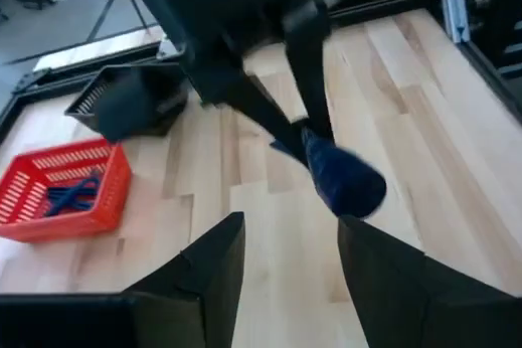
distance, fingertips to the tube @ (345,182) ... 0.04 meters.
